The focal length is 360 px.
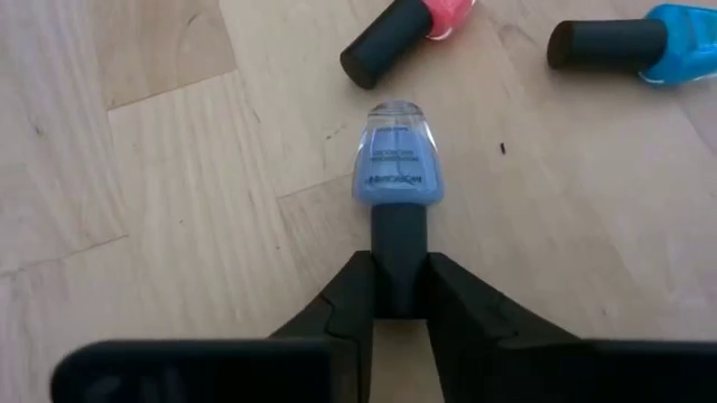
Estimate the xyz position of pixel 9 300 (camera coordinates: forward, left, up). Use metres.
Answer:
(0.098, 0.096, -0.026)

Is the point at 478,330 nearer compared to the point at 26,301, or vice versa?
the point at 478,330

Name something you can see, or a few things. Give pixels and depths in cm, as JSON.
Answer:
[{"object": "pink bottle", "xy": [415, 21], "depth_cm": 11.1}, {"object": "light blue bottle", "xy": [399, 169], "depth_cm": 10.0}]

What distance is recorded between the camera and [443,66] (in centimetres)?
11.5

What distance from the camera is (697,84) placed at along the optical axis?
0.12 m

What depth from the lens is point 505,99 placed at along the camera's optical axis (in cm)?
11.3

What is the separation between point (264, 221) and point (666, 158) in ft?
0.40

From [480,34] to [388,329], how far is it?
98mm

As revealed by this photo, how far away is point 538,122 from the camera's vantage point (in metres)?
0.11

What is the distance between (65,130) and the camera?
0.11 m

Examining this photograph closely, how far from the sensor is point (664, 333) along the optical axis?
0.10 m

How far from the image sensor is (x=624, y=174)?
0.357 feet

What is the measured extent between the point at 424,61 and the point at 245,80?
0.186ft

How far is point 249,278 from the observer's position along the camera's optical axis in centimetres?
10.1

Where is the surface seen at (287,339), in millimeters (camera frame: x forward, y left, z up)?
(36, 7, -14)

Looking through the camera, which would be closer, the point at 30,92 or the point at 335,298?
the point at 335,298

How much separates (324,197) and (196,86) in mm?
53
